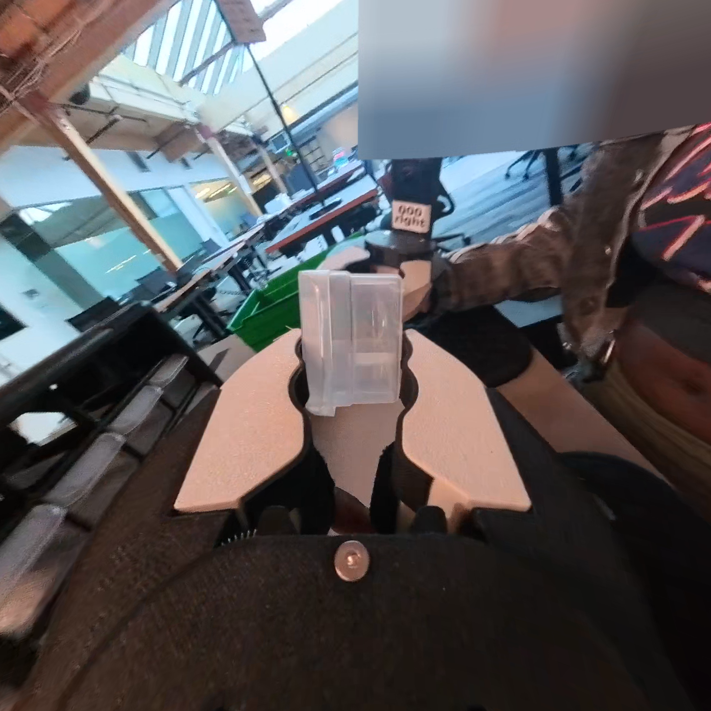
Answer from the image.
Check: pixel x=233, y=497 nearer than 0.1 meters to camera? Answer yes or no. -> yes
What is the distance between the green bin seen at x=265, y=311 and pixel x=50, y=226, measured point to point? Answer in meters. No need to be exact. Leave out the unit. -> 5.92
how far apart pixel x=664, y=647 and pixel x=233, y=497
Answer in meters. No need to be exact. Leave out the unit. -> 0.19
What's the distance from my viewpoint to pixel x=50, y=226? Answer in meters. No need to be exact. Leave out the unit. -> 4.28
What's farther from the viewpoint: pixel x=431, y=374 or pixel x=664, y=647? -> pixel x=664, y=647
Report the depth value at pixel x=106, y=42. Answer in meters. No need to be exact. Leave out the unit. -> 3.07
